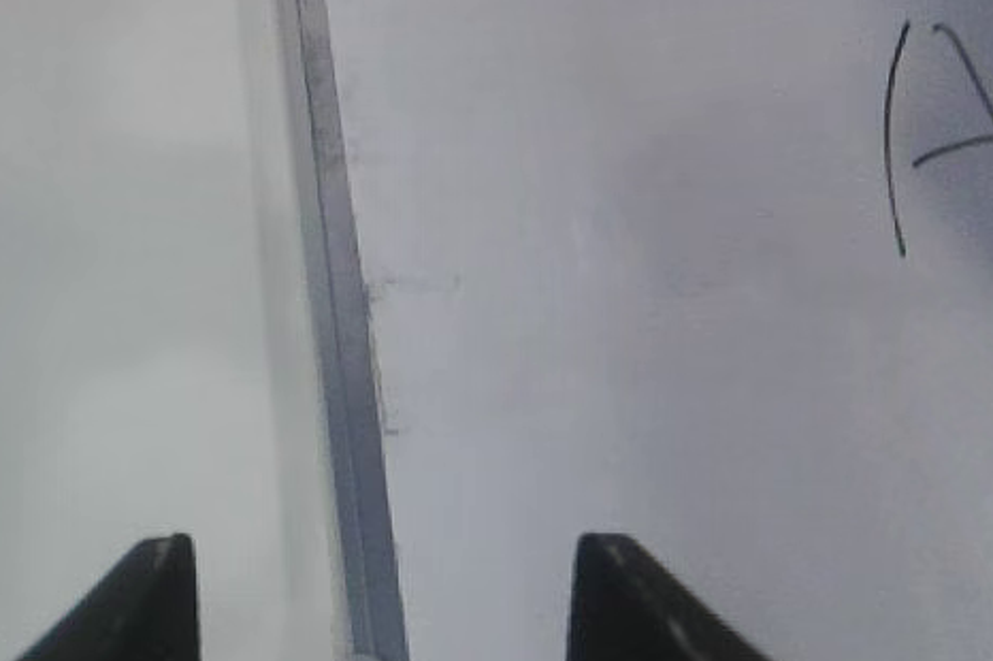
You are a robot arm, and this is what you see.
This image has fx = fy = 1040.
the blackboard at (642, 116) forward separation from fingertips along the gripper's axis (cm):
29.9
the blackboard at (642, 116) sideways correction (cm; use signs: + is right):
+10.1
